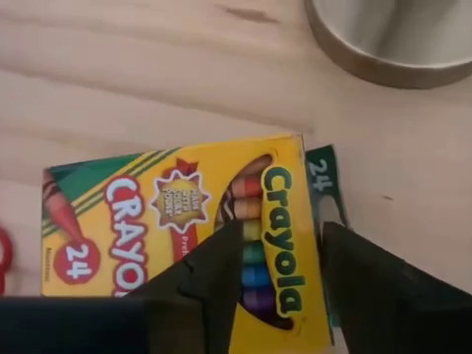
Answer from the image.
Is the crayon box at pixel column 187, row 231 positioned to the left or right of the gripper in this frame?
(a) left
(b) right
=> a
